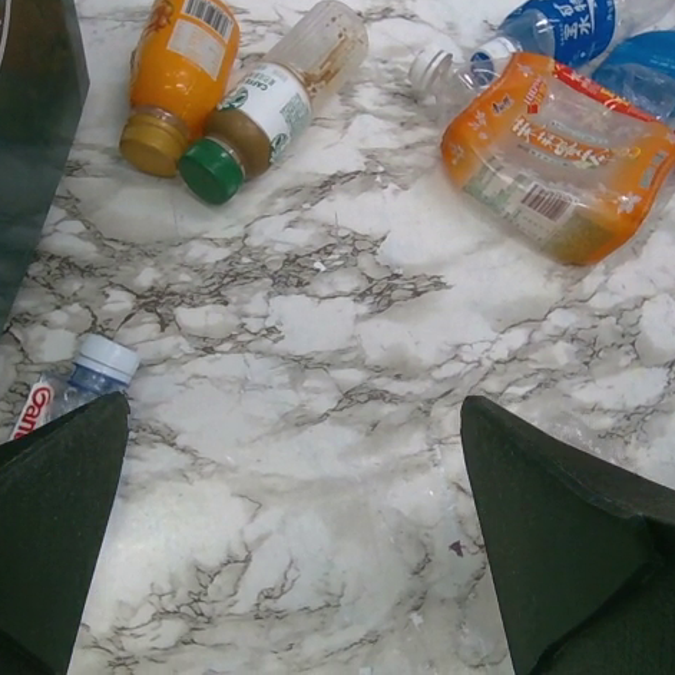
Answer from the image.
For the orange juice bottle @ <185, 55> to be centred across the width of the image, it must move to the right.
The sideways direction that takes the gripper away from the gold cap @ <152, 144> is right.
